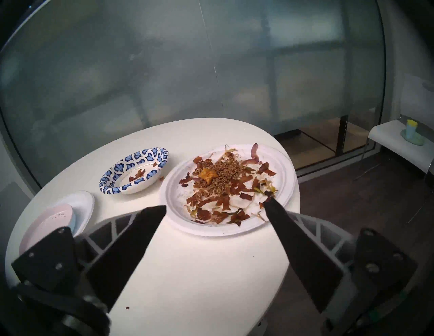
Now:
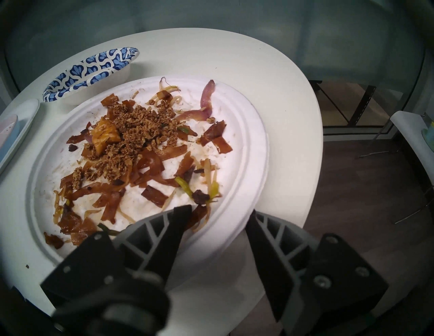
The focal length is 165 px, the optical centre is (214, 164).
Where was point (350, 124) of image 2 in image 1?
[337, 153]
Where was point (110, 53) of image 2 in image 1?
[143, 153]
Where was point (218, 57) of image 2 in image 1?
[218, 143]
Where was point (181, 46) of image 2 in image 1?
[189, 138]
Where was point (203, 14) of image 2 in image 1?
[194, 105]
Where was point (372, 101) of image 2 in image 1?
[350, 126]
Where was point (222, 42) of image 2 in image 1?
[217, 130]
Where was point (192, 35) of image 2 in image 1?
[193, 127]
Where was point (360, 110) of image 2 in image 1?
[341, 138]
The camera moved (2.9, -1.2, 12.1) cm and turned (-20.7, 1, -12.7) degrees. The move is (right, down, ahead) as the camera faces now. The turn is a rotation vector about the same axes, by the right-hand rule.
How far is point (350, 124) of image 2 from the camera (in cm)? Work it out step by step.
Same point in image 1: (337, 153)
Lens distortion: too large to triangulate
Depth ≈ 116.3 cm
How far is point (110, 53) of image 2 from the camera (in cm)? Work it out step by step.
Same point in image 1: (143, 153)
Lens distortion: too large to triangulate
Depth ≈ 28.8 cm
